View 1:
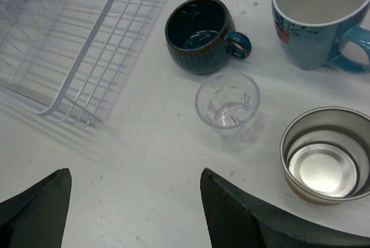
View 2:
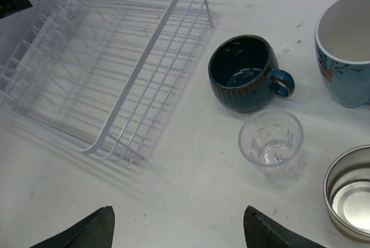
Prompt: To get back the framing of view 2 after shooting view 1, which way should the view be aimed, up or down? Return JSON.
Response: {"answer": "up"}

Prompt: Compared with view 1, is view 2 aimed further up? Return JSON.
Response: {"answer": "yes"}

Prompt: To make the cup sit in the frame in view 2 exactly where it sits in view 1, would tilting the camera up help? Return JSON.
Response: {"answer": "no"}

